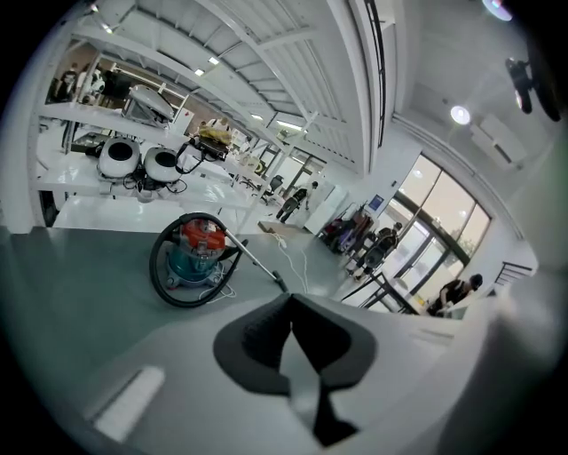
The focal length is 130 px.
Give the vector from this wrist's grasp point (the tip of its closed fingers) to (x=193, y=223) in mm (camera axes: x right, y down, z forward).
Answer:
(-513, -70, 527)

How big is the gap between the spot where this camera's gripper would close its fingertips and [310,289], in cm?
165.0

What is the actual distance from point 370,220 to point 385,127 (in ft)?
10.540

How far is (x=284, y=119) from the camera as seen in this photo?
132.44 inches

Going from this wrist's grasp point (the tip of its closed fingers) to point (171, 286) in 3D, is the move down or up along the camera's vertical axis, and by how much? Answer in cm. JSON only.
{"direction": "down", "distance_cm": 30.6}

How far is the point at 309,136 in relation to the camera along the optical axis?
13.717 feet

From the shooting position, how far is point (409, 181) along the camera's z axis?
3.271 metres

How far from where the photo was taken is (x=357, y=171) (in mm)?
3894

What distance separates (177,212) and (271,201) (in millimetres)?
3791

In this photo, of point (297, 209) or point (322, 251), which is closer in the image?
point (322, 251)

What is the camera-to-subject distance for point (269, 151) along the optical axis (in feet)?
19.625

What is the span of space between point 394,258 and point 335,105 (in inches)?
174.46

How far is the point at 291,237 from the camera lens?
266.8cm

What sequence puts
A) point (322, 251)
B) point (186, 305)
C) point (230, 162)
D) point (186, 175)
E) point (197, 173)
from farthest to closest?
point (322, 251), point (197, 173), point (186, 175), point (230, 162), point (186, 305)

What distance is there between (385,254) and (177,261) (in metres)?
2.568

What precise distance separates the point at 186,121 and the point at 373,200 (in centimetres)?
690.8

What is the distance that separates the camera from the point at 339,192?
3996mm

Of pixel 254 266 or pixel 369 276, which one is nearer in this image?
pixel 254 266

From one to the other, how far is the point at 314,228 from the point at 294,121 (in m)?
3.278

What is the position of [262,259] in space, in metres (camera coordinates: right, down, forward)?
(-0.296, 0.381, 1.524)

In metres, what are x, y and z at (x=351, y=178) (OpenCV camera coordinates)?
(2.108, -1.588, 4.008)

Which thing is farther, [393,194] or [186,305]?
[393,194]

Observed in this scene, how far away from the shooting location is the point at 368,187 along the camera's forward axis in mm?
3774

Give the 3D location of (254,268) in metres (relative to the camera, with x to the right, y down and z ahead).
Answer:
(-0.340, 0.432, 1.309)

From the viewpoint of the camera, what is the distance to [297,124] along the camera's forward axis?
3.261m

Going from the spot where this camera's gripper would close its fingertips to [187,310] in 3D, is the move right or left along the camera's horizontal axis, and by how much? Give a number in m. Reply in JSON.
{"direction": "left", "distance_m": 0.605}

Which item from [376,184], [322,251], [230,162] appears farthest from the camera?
[376,184]
